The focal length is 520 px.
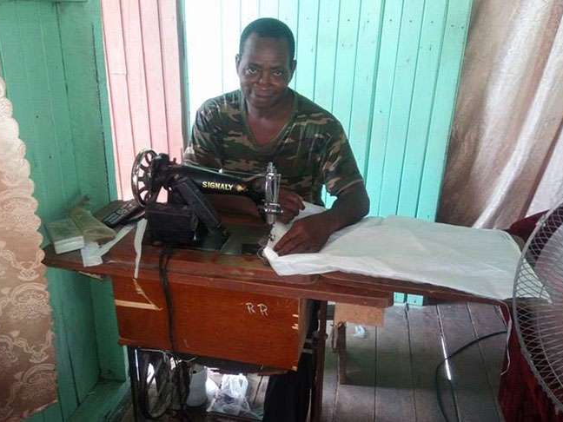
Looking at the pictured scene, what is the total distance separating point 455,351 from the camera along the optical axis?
2384 mm

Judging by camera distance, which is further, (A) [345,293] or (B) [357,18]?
(B) [357,18]

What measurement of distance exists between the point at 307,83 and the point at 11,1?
1.37m

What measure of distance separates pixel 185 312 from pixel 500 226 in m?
1.95

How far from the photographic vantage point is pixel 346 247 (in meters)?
1.24

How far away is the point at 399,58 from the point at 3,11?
1588 mm

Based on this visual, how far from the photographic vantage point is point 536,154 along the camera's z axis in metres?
2.48

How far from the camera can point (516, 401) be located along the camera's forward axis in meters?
1.63

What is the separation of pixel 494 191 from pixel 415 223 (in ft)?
4.88

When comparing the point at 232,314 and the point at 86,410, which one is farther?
the point at 86,410

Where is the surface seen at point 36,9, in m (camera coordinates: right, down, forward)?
(-0.63, -0.52, 1.31)

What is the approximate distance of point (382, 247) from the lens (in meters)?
1.24

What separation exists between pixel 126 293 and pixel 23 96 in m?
0.56

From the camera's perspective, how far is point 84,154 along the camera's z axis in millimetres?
1570

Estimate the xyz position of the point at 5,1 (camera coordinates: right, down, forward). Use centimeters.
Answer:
(-65, -49, 120)

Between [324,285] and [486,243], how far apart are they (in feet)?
1.42

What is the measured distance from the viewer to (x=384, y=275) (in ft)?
3.76

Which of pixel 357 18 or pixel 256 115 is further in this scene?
pixel 357 18

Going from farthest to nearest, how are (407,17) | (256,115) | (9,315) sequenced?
(407,17), (256,115), (9,315)

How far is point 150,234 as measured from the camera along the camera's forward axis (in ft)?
4.27

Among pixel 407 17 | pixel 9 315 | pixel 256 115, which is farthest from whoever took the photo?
pixel 407 17

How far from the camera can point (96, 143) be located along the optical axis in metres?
1.59

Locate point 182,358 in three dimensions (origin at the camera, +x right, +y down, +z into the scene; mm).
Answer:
(-270, 400, 1393)
